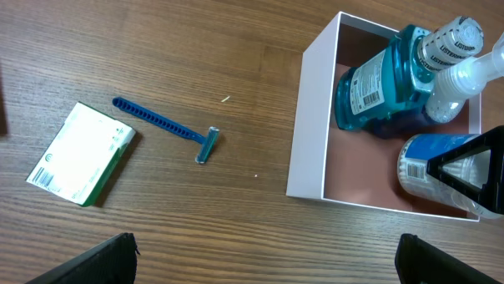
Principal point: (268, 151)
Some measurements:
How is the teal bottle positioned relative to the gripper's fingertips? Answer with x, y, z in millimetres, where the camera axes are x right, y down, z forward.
(115, -95, 166)
